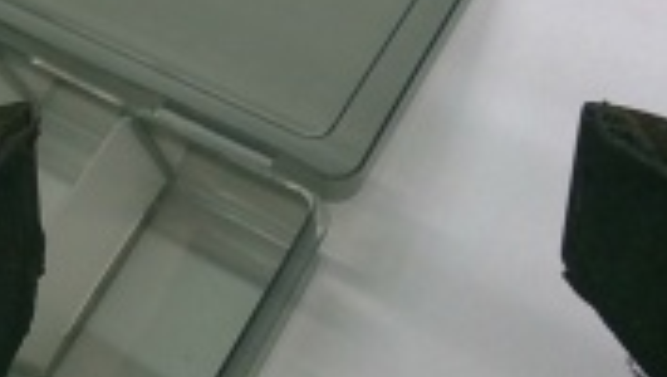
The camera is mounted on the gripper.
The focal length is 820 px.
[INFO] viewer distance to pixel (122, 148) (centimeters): 18.8
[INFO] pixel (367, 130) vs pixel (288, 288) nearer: pixel (288, 288)
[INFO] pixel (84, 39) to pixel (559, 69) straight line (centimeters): 13.6
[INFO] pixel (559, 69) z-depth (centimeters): 23.1
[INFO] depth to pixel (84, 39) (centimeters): 23.6
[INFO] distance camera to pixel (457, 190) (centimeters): 22.0
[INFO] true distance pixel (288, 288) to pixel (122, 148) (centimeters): 5.1
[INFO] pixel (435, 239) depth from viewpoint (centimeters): 21.6
